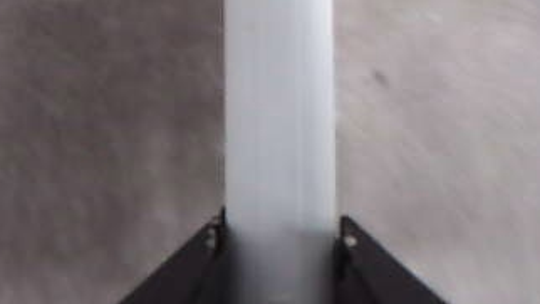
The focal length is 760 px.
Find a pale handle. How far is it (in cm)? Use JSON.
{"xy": [280, 104], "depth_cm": 11.7}
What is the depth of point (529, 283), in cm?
23.5
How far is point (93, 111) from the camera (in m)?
0.212
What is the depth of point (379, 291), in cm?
10.1
